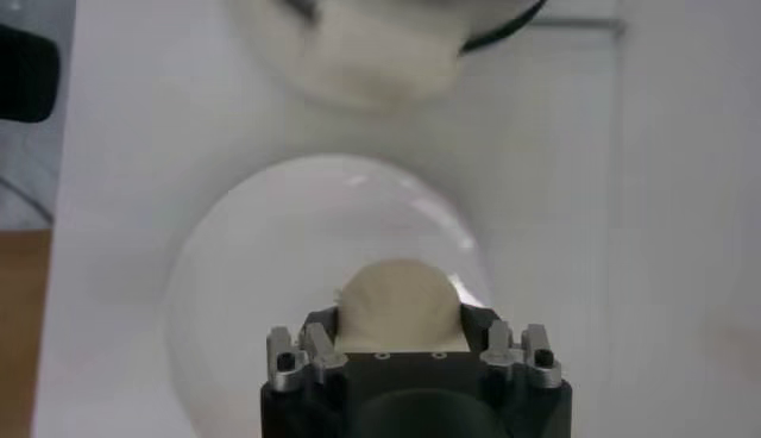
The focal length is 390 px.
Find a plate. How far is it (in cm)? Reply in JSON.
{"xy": [239, 274], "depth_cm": 36.6}
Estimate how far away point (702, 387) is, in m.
0.517
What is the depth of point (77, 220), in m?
0.339
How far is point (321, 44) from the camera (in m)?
0.205
